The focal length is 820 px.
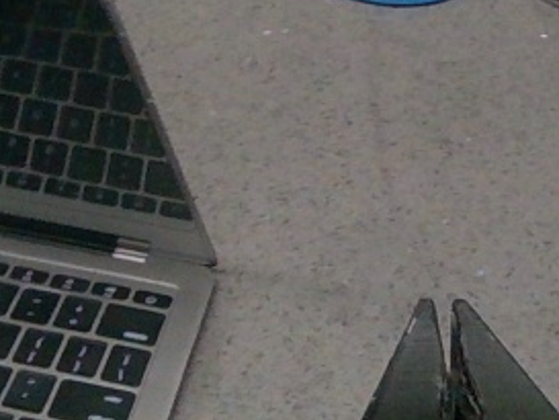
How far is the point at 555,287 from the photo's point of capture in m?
0.38

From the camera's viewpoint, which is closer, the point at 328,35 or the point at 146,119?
the point at 146,119

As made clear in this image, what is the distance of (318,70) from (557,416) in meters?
0.41

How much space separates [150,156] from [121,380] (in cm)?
11.0

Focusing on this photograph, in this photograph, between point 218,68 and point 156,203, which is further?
point 218,68

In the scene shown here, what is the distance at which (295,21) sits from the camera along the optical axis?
505 mm

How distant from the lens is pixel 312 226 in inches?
15.84

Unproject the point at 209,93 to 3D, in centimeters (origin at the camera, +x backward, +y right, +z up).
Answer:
(-46.3, -3.9, 6.6)

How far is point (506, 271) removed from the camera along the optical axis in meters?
0.38

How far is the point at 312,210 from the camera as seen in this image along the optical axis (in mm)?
409

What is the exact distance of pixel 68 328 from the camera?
35.7 cm

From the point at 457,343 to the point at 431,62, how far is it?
0.41 meters

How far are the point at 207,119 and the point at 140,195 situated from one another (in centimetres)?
14.5

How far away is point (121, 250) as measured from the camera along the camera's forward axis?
0.38 m

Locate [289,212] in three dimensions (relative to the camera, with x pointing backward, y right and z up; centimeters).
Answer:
(-40.8, 0.6, 0.0)

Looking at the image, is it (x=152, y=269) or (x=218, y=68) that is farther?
(x=218, y=68)

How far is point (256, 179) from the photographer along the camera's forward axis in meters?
0.42

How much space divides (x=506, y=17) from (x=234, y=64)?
179mm

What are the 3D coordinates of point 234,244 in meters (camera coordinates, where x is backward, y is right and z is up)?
(-0.396, -0.021, -0.016)

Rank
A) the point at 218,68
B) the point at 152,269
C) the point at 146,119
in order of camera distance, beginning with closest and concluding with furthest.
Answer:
the point at 146,119
the point at 152,269
the point at 218,68

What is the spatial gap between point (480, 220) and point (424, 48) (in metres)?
0.13

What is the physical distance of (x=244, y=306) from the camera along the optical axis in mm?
374

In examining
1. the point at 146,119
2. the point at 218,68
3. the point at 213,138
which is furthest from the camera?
the point at 218,68
